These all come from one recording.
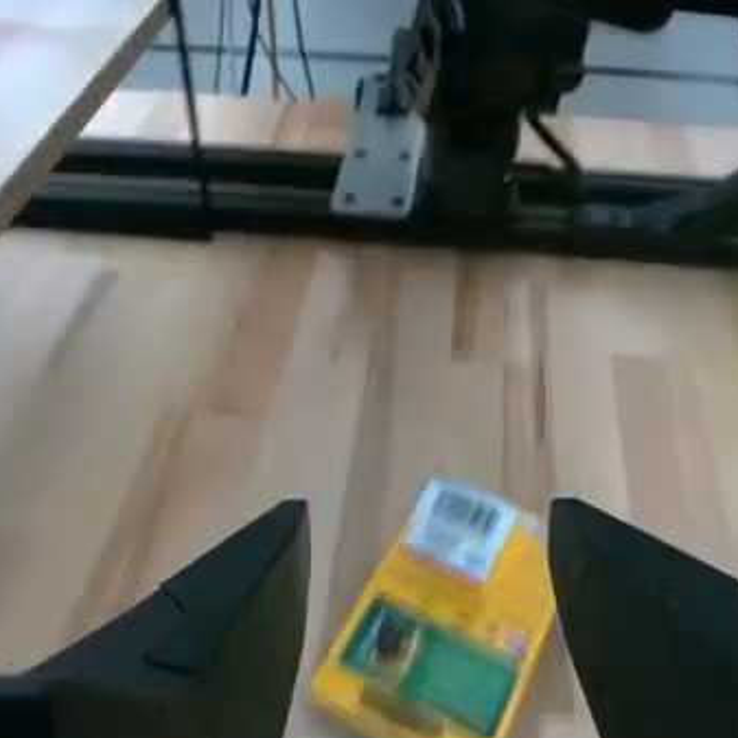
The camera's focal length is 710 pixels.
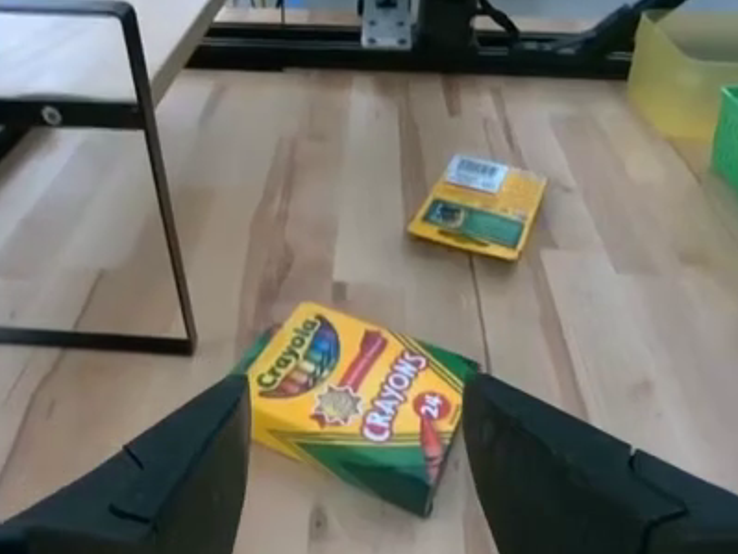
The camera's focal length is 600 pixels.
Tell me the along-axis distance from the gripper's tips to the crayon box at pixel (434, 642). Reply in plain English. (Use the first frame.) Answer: 5.0 in ahead.
